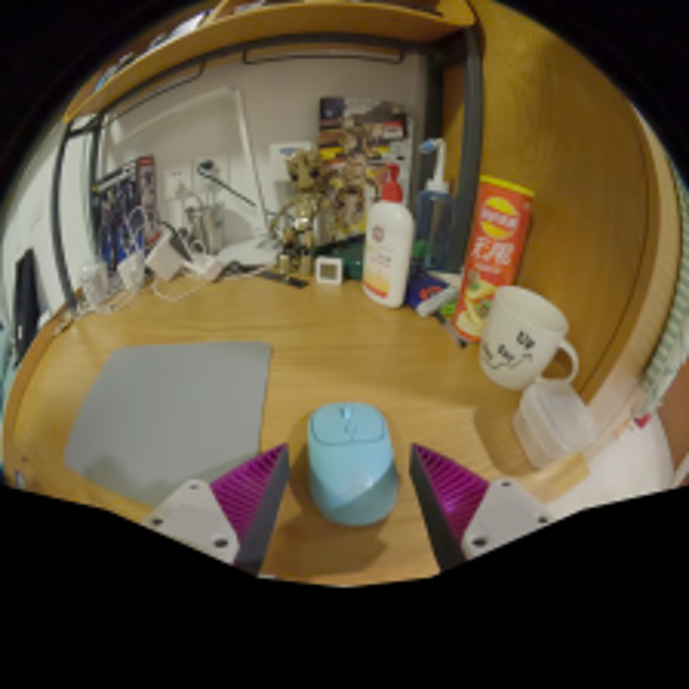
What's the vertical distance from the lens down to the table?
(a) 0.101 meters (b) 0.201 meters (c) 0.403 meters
b
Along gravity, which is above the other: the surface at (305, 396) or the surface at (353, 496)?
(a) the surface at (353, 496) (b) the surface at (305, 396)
a
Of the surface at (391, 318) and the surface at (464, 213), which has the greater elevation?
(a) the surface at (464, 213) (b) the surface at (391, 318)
a
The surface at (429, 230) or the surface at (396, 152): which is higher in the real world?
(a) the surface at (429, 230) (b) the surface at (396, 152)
b
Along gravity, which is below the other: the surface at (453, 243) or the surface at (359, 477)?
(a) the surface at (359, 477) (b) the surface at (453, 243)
a
